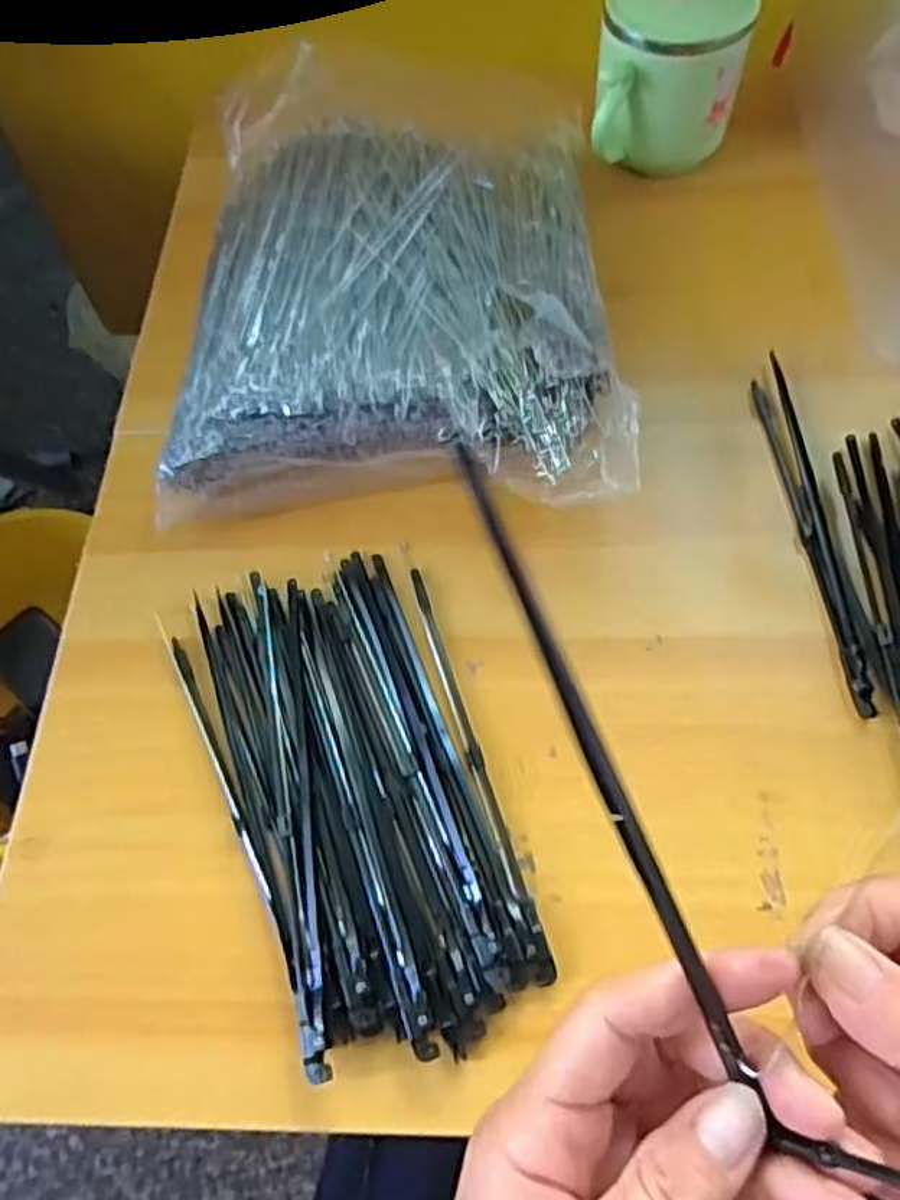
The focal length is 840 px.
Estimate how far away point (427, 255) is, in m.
0.394
